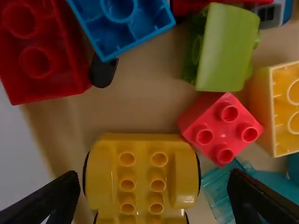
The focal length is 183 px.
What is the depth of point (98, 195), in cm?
8.7
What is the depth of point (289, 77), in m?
0.090
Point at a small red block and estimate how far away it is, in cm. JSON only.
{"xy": [219, 128], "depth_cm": 9.4}
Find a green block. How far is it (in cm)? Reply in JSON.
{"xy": [226, 51], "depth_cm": 7.7}
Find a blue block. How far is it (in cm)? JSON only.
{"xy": [126, 28], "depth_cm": 7.3}
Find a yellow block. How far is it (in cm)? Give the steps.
Location: (283, 112)
Opposite edges: (273, 65), (273, 157)
Size in the image = 157 − 65 = 92 px
Actual size ≈ 4.8 cm
Depth = focal length × actual size / size in the image = 183 × 4.8 / 92 = 9.5 cm
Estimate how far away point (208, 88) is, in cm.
7.9
